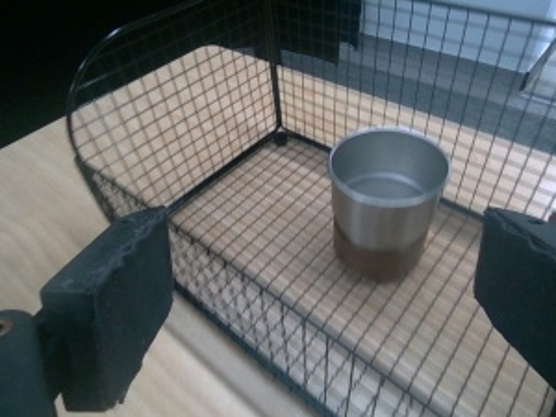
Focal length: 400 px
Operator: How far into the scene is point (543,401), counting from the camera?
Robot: 22.7 cm
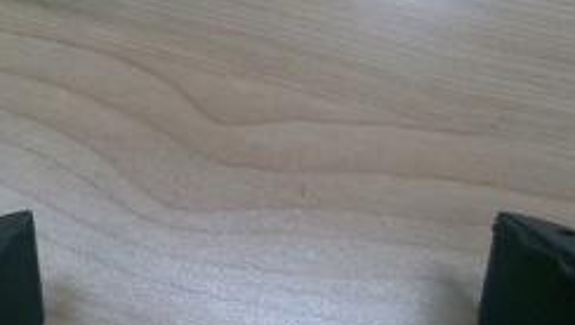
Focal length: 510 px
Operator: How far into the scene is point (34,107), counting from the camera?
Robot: 11.9 cm
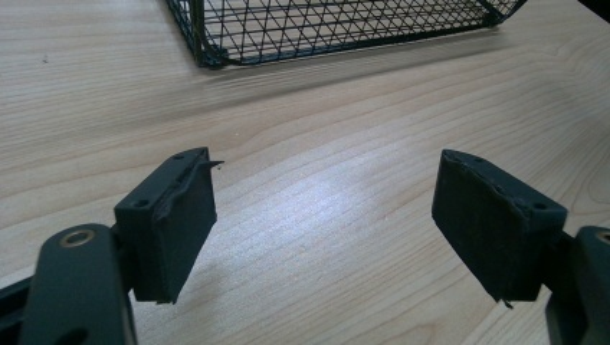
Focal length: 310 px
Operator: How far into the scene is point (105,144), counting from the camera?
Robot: 15.3 cm
